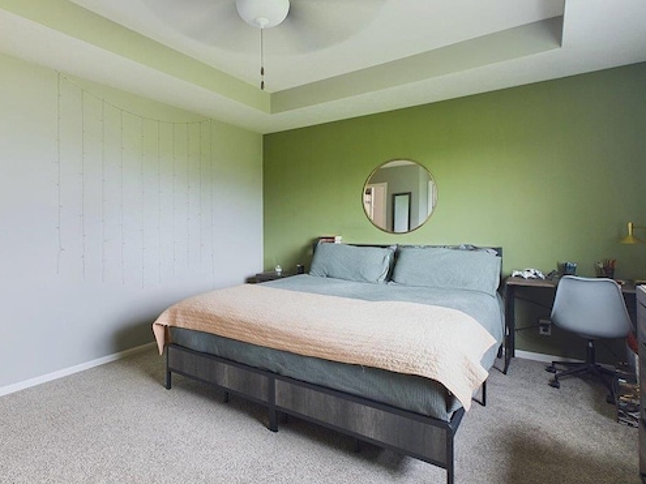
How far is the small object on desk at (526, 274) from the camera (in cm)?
335.8
